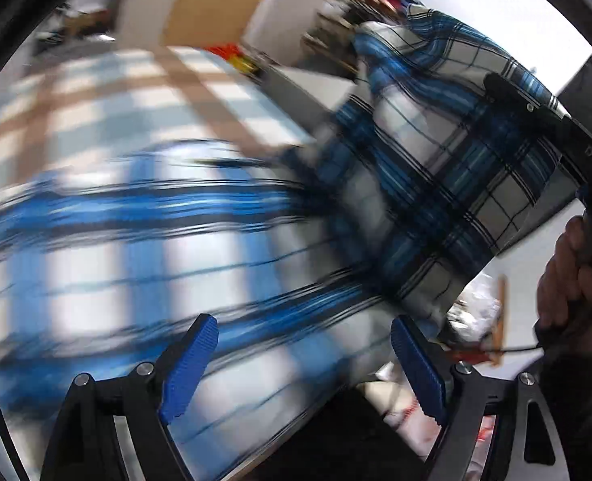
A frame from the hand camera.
The surface at (406, 75) — depth? Round it. Reply in plain English.

Roughly 0.19m.

Say the depth of the surface at (171, 297). Round it. Reply in plain English.

Approximately 0.17m.

How far is the surface at (348, 58) from where the picture was taken? Round it. Reply in plain English.

Around 1.03m.

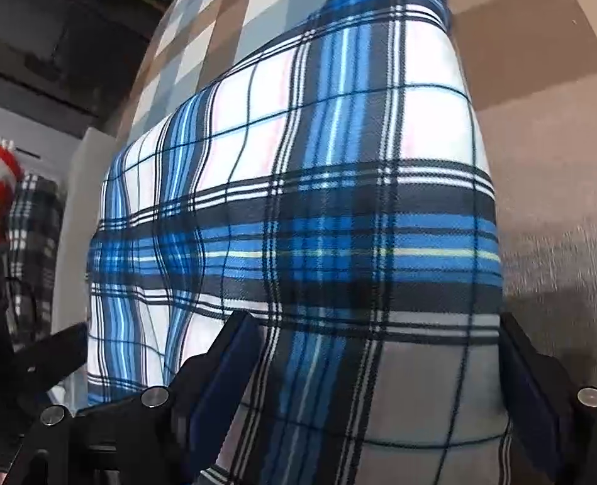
The surface at (524, 37) — depth? Round it. Reply in plain English.

Roughly 0.12m.

Say the depth of the surface at (391, 85). Round it. Reply in plain English.

Approximately 0.12m.

How far is the surface at (377, 281) from where the picture was taken? Round it. Reply in plain English.

Around 0.11m.

